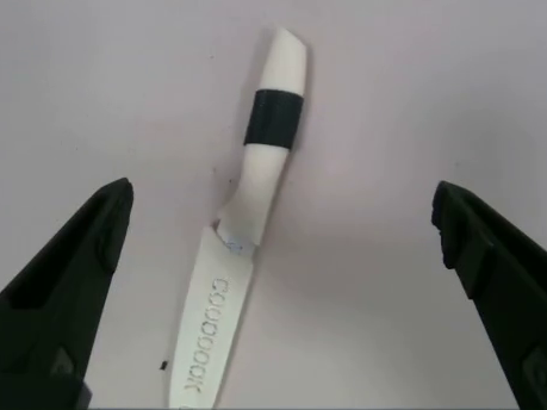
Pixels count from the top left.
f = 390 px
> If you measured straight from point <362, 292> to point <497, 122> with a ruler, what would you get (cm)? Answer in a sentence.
A straight line from point <362, 292> to point <497, 122> would be 9.9 centimeters long.
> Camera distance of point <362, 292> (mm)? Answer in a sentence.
Measured from the camera, point <362, 292> is 181 millimeters away.
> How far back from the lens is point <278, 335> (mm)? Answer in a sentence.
The distance between the lens and point <278, 335> is 182 millimeters.
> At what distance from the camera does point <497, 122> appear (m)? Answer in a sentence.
The estimated depth of point <497, 122> from the camera is 0.178 meters.
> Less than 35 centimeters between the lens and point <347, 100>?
yes
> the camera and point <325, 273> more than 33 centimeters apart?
no
